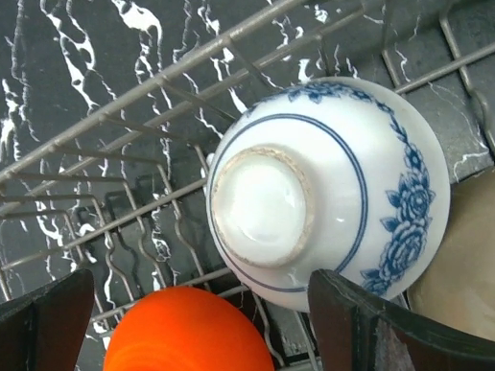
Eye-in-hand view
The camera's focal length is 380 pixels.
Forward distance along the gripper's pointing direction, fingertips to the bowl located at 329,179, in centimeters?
1.9 centimeters or so.

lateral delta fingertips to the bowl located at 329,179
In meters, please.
Probably 0.047 meters right.

